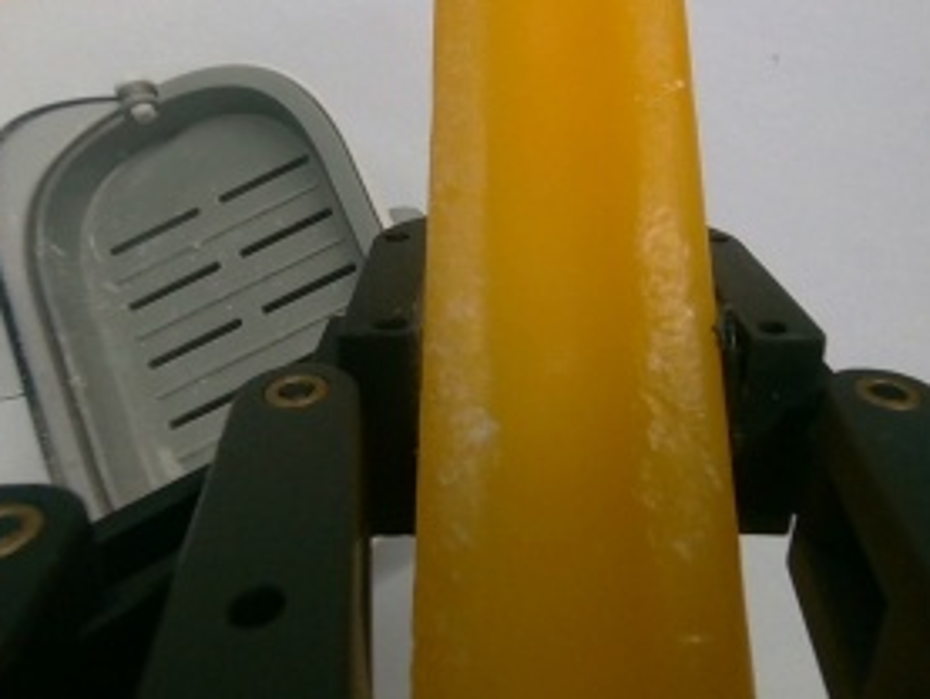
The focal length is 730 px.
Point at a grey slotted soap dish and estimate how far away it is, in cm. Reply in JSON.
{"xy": [179, 236], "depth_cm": 18.9}
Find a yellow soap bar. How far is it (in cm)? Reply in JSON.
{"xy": [579, 606], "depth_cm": 6.8}
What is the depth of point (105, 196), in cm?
19.2
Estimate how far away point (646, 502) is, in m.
0.072
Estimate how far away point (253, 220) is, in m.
0.188
